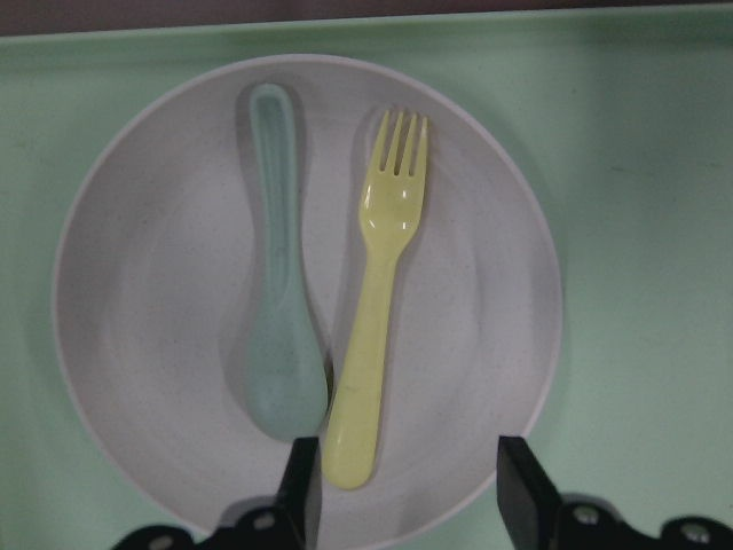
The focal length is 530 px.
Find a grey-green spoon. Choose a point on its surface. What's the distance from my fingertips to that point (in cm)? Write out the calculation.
Where the fingertips would meet: pixel (408, 468), depth ≈ 16.0 cm
Grey-green spoon: pixel (275, 332), depth ≈ 21.7 cm
Ahead = object depth − fingertip depth = 21.7 − 16.0 = 5.7 cm
Right of the fingertips ≈ -5.0 cm
Down from the fingertips ≈ -3.5 cm
Distance = √(ahead² + right² + down²) = √(5.7² + (-5.0)² + (-3.5)²) = 8.4 cm
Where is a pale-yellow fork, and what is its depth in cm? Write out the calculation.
Location: (372, 344)
Edge pixels: (338, 487), (408, 116)
Apparent span = √((408 − 338)² + (487 − 116)²) = 378 px
True span ≈ 15.8 cm
Distance = focal length × true span / apparent span = 530 × 15.8 / 378 = 22.2 cm
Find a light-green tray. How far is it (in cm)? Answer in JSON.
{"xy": [641, 228], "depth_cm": 22.7}
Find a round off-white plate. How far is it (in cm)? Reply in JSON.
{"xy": [149, 287], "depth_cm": 22.4}
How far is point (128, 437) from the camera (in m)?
0.221
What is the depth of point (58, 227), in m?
0.227
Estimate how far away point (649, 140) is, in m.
0.223
